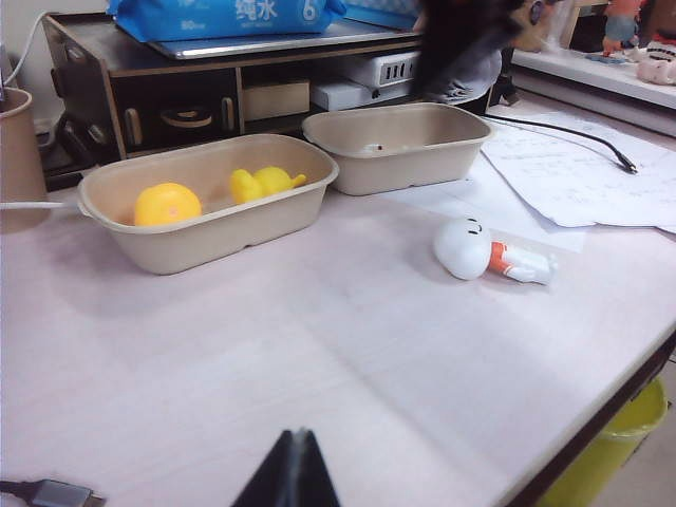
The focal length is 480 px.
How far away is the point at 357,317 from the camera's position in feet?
1.03

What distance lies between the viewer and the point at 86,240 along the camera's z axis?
1.207 feet

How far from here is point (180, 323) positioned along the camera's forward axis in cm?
30.0

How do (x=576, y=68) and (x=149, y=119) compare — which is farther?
(x=576, y=68)

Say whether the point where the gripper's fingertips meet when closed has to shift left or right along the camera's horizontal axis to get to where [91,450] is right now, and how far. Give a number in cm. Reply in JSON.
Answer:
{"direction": "left", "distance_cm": 11.2}

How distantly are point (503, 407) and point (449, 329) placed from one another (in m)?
0.06

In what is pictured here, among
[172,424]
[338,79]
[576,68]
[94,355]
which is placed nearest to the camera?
[172,424]

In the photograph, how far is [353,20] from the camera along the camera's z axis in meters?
0.53

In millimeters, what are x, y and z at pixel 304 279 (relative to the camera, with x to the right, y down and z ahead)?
(-30, 18, 343)

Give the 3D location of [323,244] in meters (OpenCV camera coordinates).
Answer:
(-0.019, -0.008, 0.381)

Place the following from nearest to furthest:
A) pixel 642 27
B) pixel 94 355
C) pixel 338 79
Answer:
pixel 94 355, pixel 338 79, pixel 642 27

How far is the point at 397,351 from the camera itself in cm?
28.9

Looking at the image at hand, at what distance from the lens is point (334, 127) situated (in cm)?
49.4

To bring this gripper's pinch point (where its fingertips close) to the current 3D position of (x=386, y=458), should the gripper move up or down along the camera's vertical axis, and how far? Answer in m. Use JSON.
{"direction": "down", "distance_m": 0.060}

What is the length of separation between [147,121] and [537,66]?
0.58m

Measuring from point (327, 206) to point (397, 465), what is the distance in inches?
9.92

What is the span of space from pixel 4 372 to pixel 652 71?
75.4 centimetres

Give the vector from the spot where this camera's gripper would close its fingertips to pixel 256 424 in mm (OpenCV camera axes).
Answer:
(-37, 48, 149)

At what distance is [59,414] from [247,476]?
104 millimetres

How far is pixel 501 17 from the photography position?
306mm

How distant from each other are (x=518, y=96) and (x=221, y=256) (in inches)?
21.36

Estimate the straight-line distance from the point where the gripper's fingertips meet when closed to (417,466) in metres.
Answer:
0.15

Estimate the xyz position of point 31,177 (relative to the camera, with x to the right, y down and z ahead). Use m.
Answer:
(-0.240, -0.058, 0.366)

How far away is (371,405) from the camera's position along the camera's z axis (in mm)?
256

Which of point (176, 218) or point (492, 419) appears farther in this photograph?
point (176, 218)

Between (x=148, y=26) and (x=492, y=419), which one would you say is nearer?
(x=492, y=419)

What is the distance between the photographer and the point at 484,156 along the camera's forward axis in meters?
0.54
